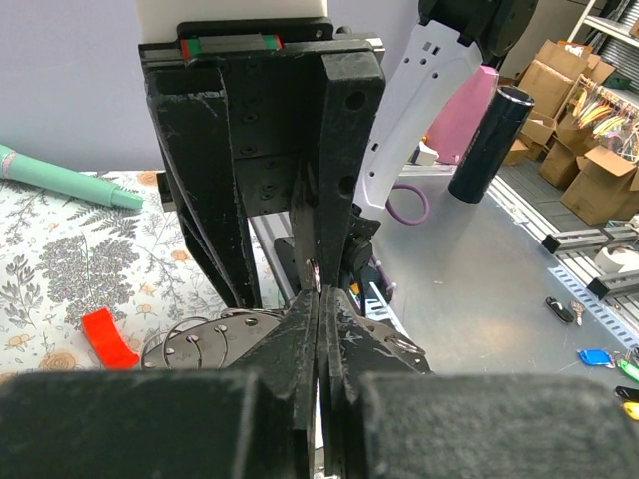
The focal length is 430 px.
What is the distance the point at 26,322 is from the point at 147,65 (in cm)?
42.2

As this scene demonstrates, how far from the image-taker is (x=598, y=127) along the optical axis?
2.764 m

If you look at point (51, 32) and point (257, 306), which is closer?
point (257, 306)

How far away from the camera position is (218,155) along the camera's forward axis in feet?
0.444

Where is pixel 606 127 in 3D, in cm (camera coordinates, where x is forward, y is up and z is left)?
(272.5, 73.0, -186.7)

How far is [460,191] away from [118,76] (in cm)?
60.8

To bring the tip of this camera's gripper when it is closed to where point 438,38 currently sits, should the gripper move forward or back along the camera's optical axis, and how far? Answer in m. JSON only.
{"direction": "forward", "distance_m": 0.243}

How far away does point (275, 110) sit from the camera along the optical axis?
14.9cm

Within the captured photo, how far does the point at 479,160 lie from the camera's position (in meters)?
0.775

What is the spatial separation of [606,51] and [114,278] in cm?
474.6

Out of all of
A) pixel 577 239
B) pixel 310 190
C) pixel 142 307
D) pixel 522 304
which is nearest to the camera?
pixel 310 190

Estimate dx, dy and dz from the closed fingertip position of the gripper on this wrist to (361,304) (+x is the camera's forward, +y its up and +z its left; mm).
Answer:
(397, -63, -53)

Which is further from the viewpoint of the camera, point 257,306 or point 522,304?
point 522,304

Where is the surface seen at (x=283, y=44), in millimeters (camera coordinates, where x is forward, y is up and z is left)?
(134, 61, 11)

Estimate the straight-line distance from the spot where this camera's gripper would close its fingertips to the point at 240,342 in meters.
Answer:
0.036

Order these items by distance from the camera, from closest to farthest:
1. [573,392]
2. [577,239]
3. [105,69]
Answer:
1. [573,392]
2. [105,69]
3. [577,239]

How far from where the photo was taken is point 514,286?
0.658 metres

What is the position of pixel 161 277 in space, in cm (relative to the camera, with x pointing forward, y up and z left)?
(51.8, -4.6, 19.0)

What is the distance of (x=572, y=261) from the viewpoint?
0.753m

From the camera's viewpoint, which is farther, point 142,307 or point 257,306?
point 142,307

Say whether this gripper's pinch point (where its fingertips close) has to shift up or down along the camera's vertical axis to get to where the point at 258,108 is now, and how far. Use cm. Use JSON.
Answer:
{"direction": "up", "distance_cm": 6.5}

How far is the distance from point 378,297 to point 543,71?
346.6 centimetres

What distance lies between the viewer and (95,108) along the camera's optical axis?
61.2 centimetres

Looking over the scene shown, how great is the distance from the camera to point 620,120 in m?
2.732

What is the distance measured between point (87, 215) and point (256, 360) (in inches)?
22.58

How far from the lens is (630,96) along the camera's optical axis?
3562mm

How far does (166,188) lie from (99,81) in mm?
497
